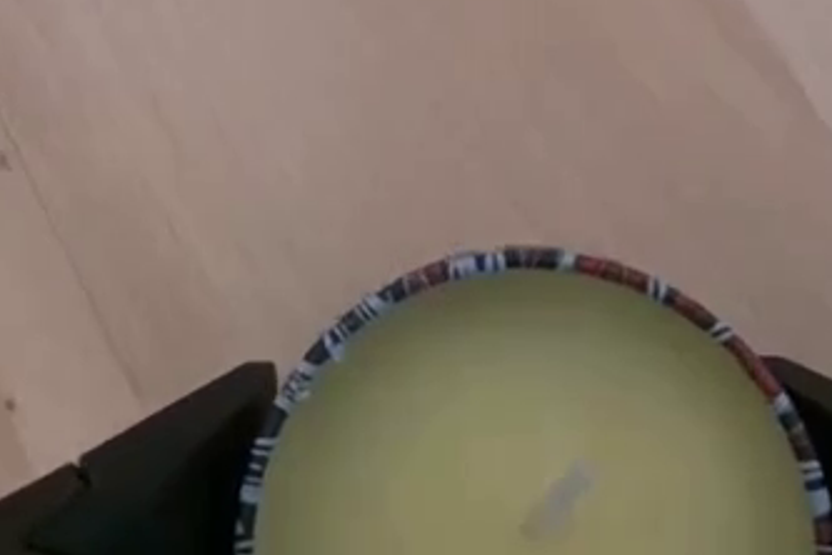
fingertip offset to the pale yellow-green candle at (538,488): Right by 0.3 cm, down by 0.4 cm and back by 1.5 cm.
